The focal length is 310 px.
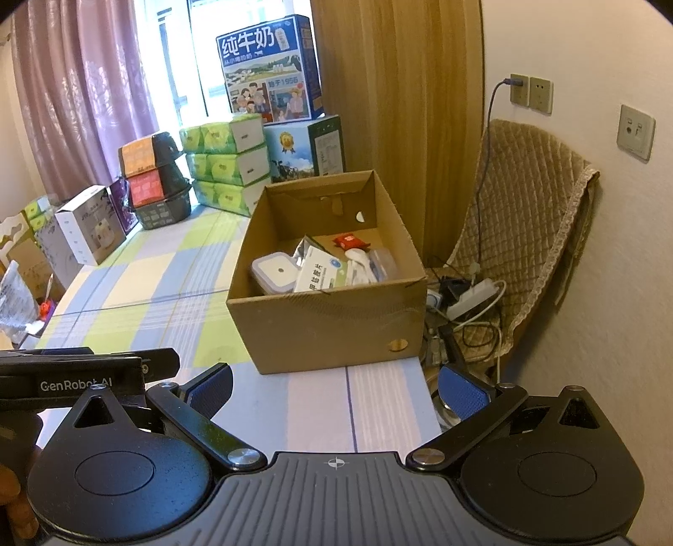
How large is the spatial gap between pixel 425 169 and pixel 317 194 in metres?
0.498

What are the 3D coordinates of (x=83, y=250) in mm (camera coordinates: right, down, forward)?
(-697, -112, 662)

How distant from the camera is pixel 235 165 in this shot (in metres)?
0.661

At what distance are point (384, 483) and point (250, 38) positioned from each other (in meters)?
0.830

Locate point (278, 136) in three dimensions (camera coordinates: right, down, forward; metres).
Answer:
(-0.138, -0.373, 0.692)

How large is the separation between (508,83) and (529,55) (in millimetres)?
108

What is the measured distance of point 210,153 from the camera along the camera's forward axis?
2.264ft

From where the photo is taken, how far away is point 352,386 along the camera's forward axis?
0.372 m

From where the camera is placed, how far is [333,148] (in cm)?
72.4

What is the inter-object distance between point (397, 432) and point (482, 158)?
793mm

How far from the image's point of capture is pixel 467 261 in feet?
3.157

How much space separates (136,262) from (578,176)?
3.289ft

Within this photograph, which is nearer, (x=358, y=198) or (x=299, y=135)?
(x=358, y=198)

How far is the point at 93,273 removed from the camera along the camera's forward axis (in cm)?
66.5

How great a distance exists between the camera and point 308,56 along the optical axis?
58.8 cm

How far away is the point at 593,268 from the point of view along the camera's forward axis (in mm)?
523

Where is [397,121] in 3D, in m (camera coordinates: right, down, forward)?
(0.177, -0.487, 0.803)

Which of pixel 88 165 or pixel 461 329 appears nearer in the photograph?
pixel 461 329

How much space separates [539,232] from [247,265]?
2.037 feet

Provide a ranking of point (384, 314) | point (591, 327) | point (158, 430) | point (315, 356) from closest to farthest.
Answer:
point (158, 430) → point (384, 314) → point (315, 356) → point (591, 327)

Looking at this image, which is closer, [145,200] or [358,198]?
[358,198]

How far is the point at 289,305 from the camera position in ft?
1.047

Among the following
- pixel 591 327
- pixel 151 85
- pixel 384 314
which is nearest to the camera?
pixel 384 314
